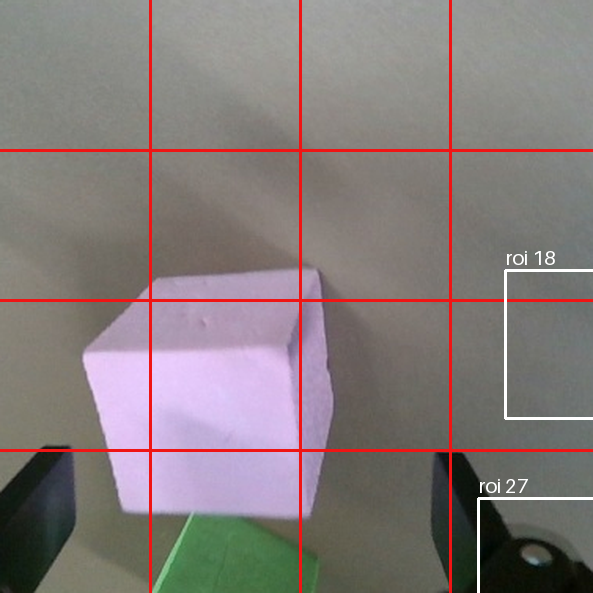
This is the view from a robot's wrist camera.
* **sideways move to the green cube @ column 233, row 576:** 1.3 cm left
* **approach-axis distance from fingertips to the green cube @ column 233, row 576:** 7.1 cm
